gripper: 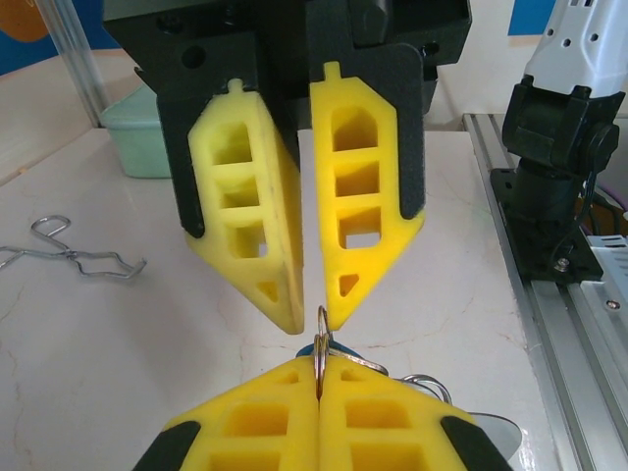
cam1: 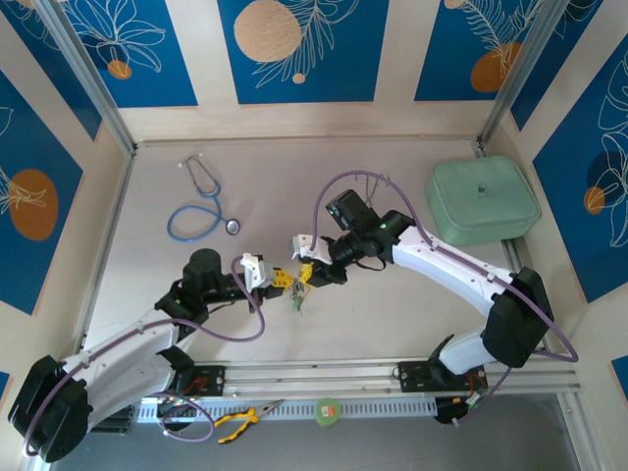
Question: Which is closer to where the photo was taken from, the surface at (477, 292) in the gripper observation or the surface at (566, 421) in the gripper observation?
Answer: The surface at (566, 421) in the gripper observation.

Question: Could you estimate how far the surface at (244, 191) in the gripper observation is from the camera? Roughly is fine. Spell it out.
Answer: One hundred millimetres.

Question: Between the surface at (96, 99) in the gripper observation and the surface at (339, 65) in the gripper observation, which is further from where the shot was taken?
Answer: The surface at (96, 99) in the gripper observation.

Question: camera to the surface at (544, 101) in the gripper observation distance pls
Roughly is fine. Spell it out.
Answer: Three hundred thirty-one millimetres.

